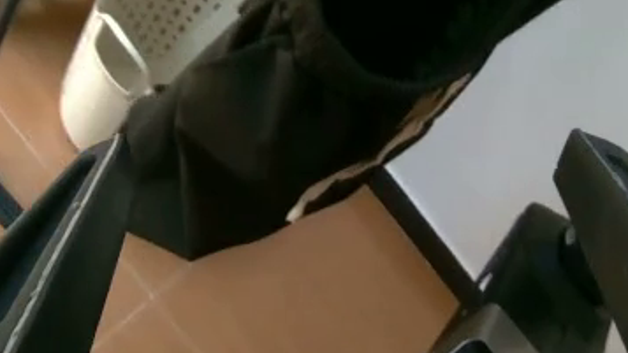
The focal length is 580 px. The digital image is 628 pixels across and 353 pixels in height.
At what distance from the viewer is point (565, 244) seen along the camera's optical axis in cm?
59.9

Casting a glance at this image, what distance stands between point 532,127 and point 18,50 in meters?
1.224

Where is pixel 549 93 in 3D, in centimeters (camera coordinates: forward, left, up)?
(141.1, -57.9, 20.3)

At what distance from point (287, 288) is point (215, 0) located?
2.292 feet

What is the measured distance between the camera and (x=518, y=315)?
529mm

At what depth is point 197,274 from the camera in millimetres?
1266

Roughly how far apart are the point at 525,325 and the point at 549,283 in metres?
0.074

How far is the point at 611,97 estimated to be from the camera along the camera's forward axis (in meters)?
1.344

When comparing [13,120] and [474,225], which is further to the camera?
[474,225]

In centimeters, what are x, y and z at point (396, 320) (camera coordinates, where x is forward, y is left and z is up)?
(157.9, -22.7, -39.8)

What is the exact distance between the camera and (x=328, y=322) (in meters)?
1.433

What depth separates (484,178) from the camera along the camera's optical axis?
5.139ft

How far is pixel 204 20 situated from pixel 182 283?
1.948 ft

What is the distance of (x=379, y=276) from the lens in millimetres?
1621

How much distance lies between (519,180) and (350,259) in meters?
0.498

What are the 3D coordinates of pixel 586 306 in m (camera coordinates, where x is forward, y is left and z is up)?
(0.590, -0.281, -0.134)

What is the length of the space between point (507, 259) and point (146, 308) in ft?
2.646

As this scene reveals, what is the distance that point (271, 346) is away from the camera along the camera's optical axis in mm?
1304

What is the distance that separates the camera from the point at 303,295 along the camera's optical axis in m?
1.426
